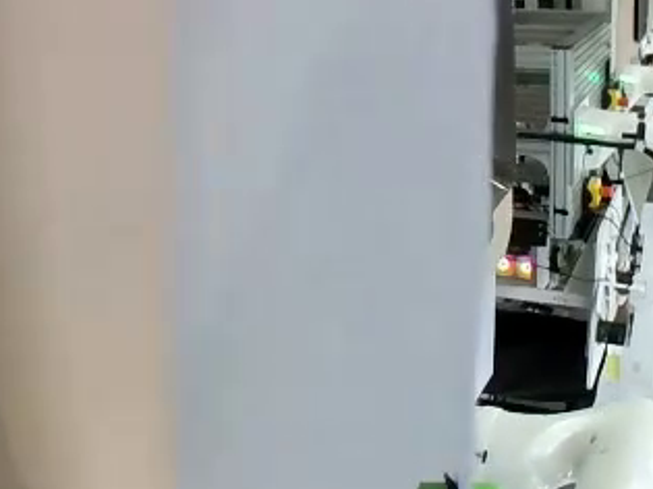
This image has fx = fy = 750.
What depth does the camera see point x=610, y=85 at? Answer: Seen from the camera, point x=610, y=85 lies at a depth of 2.53 metres.
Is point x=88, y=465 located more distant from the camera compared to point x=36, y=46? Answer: yes
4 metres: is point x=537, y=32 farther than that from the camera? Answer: no
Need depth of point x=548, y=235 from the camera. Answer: Relative to the camera, point x=548, y=235 sits at a depth of 2.48 metres.
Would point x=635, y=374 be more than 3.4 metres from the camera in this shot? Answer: no
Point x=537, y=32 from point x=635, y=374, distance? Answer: The direct distance between point x=537, y=32 and point x=635, y=374 works out to 1.19 metres.
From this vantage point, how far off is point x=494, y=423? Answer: Measured from the camera, point x=494, y=423 is 0.88 metres away.
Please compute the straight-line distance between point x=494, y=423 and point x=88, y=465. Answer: A straight line from point x=494, y=423 to point x=88, y=465 would be 0.64 metres long.
